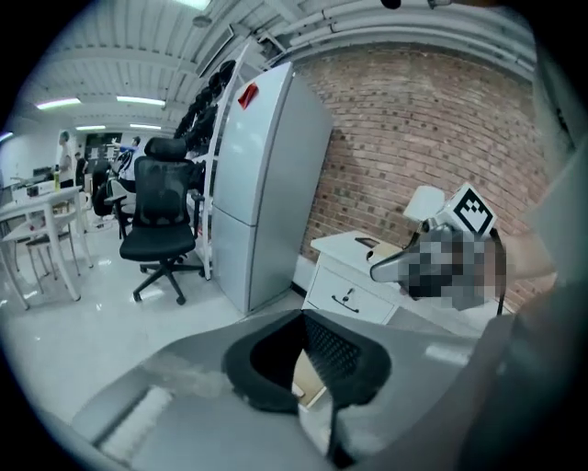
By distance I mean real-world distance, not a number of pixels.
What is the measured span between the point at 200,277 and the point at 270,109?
1388 millimetres

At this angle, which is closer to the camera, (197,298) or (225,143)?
(225,143)

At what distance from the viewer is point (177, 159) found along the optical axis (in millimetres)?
849

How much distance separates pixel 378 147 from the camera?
2.516ft

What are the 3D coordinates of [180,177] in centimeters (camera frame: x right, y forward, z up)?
(-97.2, 90.7, 50.3)

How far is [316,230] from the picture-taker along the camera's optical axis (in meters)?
1.142

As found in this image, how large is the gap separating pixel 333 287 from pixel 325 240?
0.186 metres

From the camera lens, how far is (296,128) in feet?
2.076

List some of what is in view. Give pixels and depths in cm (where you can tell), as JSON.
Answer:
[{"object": "brick wall", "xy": [432, 111]}, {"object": "office chair", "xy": [161, 216]}, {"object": "tall grey cabinet", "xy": [265, 175], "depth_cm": 62.8}]

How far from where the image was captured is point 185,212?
100.7 centimetres

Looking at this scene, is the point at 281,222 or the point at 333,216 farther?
the point at 333,216

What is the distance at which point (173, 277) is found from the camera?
33.51 inches

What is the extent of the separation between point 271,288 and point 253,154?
93.1 cm

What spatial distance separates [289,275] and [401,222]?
970mm

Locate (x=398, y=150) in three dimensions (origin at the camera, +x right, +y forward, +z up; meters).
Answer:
(0.658, 0.697, 0.565)

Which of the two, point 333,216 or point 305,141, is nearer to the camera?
point 305,141

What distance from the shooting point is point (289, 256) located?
3.578 feet

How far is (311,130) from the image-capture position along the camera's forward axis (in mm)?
724
